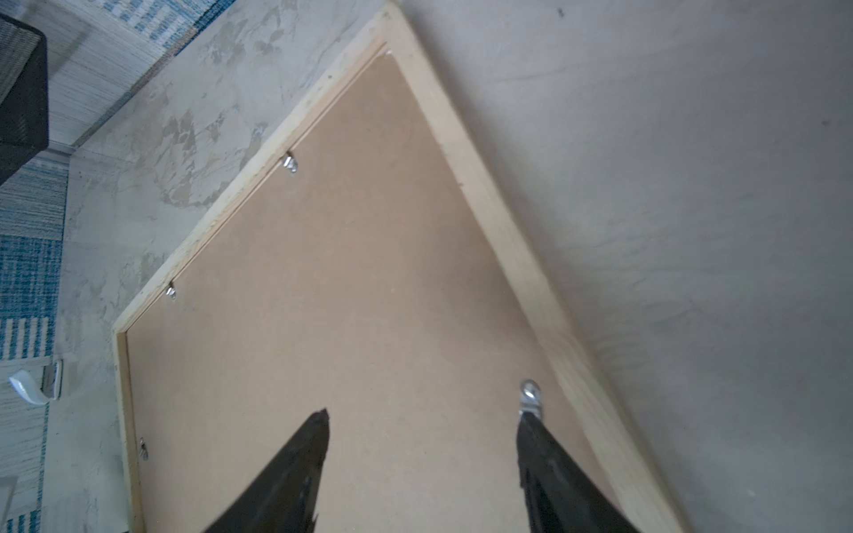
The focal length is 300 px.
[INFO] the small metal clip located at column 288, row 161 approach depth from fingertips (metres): 0.169
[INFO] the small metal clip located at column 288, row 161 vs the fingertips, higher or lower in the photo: higher
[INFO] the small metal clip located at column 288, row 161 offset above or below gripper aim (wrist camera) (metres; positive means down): -0.050
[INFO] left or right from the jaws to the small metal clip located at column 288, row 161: left
